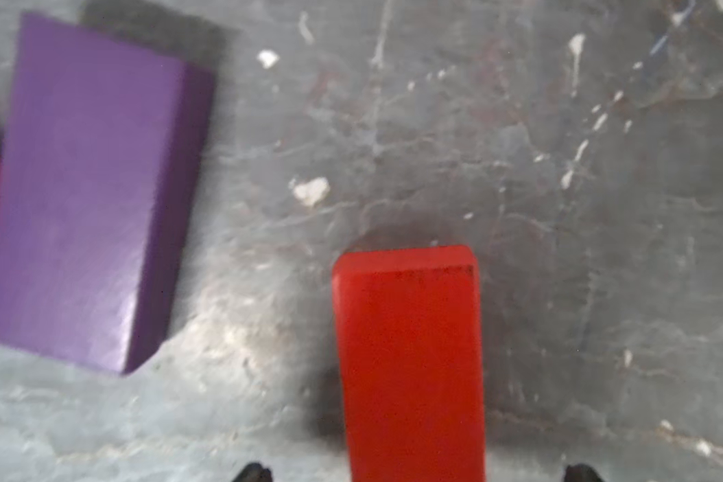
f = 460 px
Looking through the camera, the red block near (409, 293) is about 88 mm away.
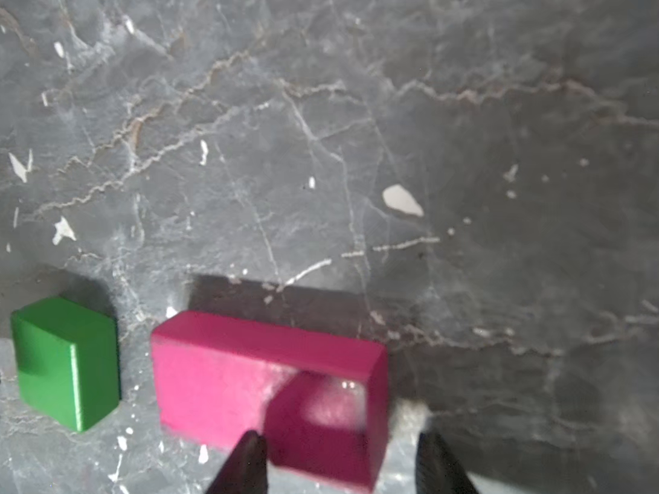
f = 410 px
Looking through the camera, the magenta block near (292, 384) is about 92 mm away.
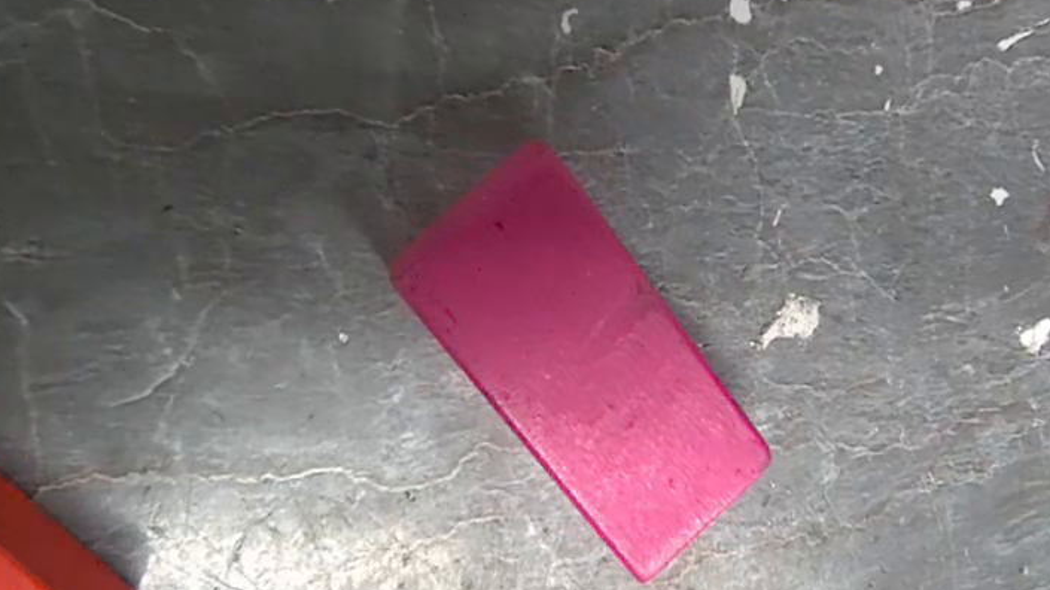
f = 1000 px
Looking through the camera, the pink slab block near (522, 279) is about 142 mm away.
